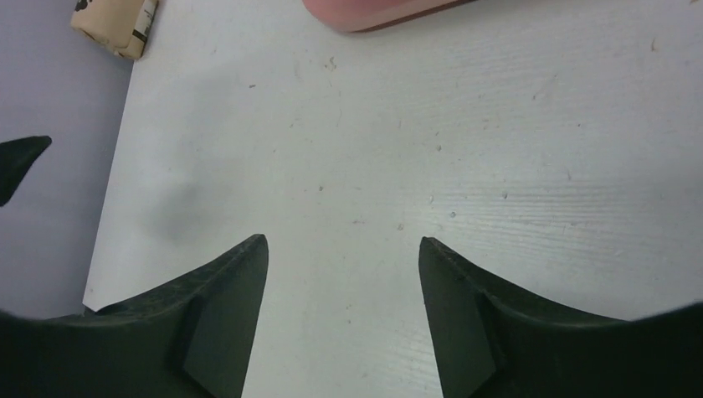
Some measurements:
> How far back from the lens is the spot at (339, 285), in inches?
12.2
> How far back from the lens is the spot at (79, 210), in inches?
26.2
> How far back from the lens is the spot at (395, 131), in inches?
12.0
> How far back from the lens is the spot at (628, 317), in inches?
7.6
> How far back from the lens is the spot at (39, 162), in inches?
24.4
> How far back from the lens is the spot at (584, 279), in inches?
8.2
